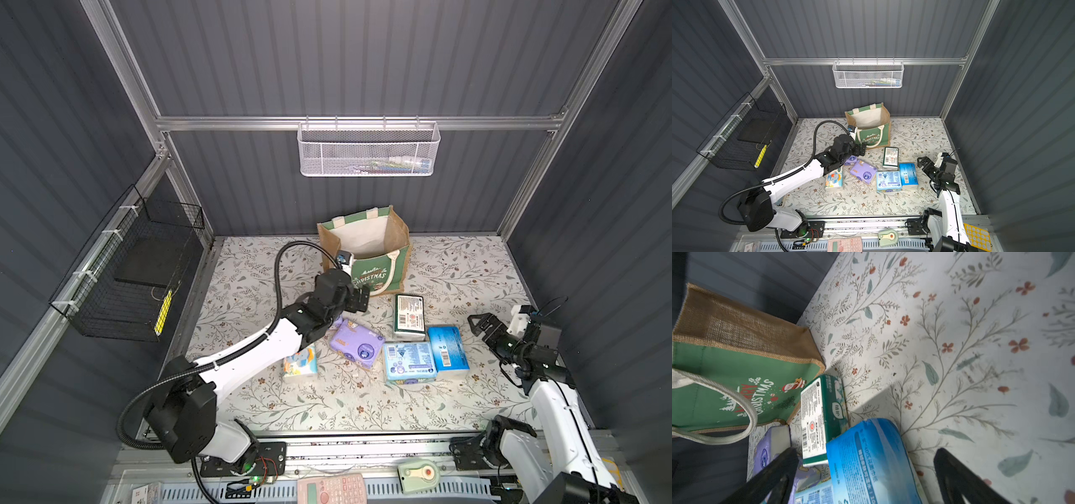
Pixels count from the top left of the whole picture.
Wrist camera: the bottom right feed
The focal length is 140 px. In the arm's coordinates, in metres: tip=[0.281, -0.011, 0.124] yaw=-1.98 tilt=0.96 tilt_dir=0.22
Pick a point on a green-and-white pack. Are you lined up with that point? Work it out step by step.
Green-and-white pack: at (820, 413)
Spot straight below the gripper: (926, 437)
Gap right in the image ≈ -0.155 m
Gap up in the image ≈ 0.028 m
Image right, in the arm's axes = (cos(yaw), sin(yaw)) = (cos(-1.98), sin(-1.98)) = (-0.398, -0.917)
Image up, in the arm's axes = (-sin(yaw), cos(yaw)) = (0.917, -0.398)
Move = gap right * image right + gap up * image up = -0.155 * (-0.398, -0.917) + 0.028 * (0.917, -0.398) = (0.087, 0.131) m
Target = tip + move = (0.281, -0.011) + (0.087, 0.131) = (0.368, 0.120) m
Distance to move = sqrt(0.087^2 + 0.131^2) = 0.157 m
Lined up (within 0.02 m)? 0.157 >= 0.02, so no
